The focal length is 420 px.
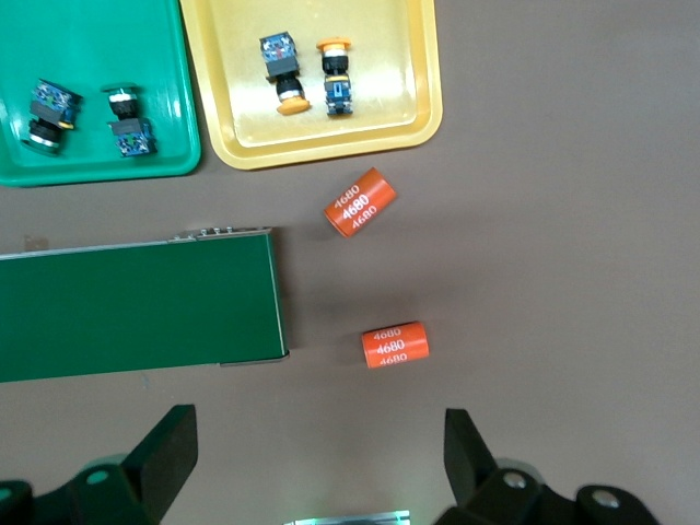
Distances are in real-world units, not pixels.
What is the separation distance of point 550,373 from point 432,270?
0.768ft

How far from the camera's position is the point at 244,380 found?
23.13 inches

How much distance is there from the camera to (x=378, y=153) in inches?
20.28

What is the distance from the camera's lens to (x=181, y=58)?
0.461m

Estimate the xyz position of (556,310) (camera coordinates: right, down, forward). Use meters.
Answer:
(0.277, 0.062, 0.574)

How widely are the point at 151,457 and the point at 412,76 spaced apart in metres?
0.481

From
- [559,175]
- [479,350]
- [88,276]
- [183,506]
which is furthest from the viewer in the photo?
[183,506]

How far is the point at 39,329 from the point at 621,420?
0.790 meters

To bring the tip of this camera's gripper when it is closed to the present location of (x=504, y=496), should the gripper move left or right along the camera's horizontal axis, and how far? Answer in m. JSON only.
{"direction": "right", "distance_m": 0.046}

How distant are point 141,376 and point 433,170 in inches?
18.92

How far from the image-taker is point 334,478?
2.084 ft

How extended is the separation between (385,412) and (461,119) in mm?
409

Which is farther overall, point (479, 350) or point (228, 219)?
point (479, 350)

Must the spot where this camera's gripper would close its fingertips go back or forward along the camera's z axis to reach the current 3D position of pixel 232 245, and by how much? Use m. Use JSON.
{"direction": "forward", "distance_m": 0.307}

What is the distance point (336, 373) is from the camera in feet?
1.934

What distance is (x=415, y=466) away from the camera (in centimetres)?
63.3

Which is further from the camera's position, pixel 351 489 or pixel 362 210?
pixel 351 489

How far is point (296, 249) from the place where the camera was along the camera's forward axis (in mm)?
543

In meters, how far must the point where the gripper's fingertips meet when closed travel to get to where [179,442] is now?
0.053

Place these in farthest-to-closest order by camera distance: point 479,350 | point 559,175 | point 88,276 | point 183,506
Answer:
point 183,506
point 479,350
point 559,175
point 88,276

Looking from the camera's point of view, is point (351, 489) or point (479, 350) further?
point (351, 489)

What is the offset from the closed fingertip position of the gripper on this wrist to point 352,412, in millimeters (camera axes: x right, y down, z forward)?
(11, 153, 443)

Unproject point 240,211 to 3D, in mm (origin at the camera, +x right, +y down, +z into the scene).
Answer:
(-141, -66, 528)

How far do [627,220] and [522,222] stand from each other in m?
0.139

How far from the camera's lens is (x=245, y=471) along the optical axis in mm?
628

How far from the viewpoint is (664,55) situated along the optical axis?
494 mm

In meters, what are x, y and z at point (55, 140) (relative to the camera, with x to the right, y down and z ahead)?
(-0.344, -0.144, 0.485)
